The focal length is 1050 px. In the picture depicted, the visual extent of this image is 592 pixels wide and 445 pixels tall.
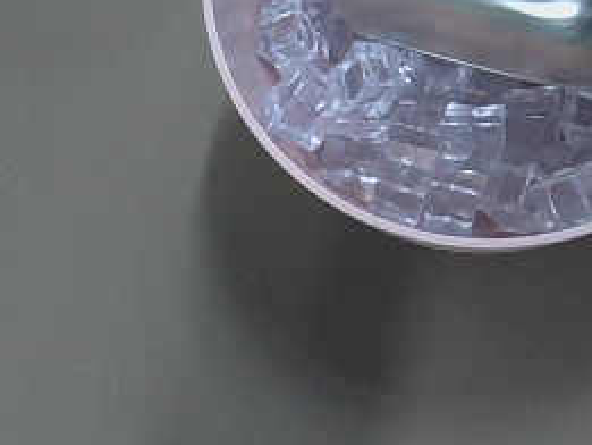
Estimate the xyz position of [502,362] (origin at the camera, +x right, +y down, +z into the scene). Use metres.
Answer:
(0.084, 0.057, 0.421)

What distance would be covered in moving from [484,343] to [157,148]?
16.3 cm

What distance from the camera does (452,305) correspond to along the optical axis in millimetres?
429

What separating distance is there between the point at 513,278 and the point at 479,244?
98 millimetres

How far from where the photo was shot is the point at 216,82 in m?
0.467

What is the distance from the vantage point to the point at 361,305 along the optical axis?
1.423 ft

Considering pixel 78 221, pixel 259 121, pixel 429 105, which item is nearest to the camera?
pixel 259 121

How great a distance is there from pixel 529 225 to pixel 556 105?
0.045m

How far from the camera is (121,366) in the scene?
0.438m

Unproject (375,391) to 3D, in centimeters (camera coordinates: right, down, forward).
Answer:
(3.2, 6.9, 42.4)

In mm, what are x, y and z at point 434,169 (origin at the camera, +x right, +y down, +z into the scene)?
(51, -20, 392)

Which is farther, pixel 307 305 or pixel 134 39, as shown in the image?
pixel 134 39

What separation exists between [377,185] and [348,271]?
0.056m

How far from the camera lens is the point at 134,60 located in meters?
0.473

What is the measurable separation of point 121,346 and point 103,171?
3.03 inches

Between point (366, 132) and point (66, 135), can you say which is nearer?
point (366, 132)

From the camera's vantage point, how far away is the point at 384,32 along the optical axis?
15.32 inches

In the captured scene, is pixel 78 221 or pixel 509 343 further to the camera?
pixel 78 221

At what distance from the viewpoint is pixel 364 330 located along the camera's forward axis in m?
0.431

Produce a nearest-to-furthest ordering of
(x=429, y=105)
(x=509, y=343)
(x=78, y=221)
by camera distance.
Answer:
1. (x=429, y=105)
2. (x=509, y=343)
3. (x=78, y=221)

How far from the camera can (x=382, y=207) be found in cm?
39.2

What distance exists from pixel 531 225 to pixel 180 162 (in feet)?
0.522

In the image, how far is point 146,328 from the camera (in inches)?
17.38
